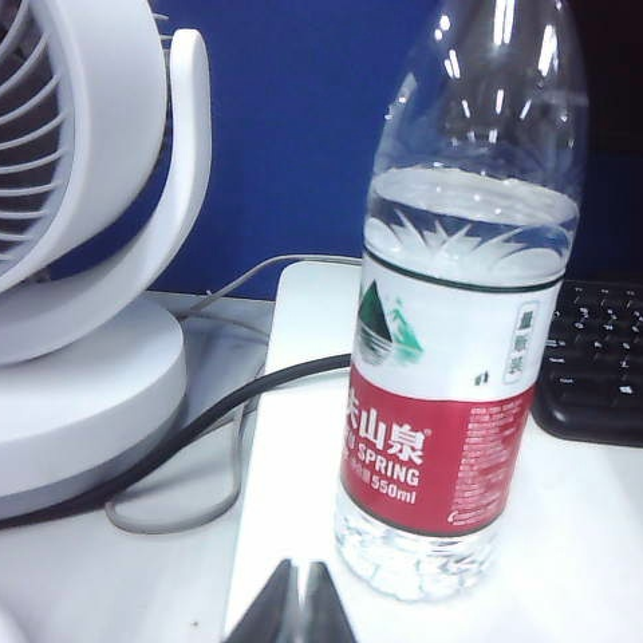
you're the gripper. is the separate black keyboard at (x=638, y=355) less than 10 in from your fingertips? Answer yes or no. No
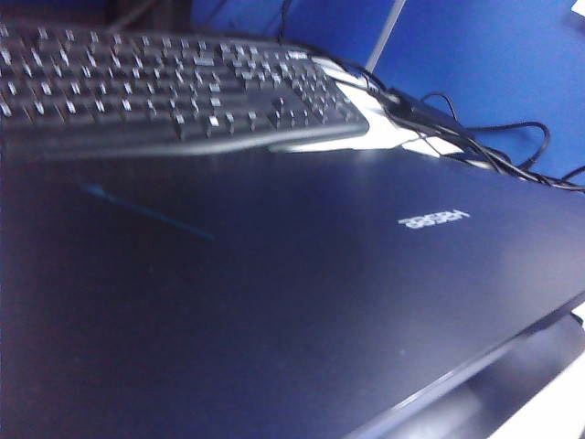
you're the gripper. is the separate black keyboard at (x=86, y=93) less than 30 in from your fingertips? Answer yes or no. Yes
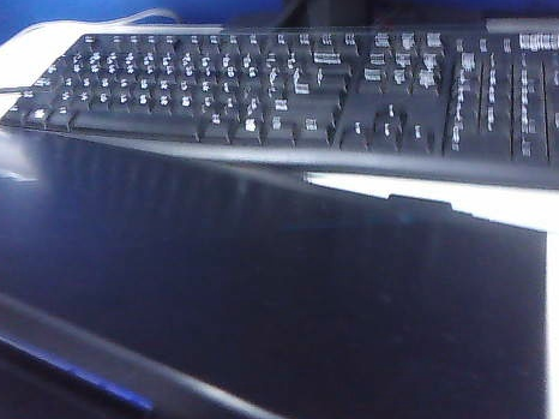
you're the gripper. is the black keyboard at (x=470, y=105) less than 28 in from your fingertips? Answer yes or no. Yes
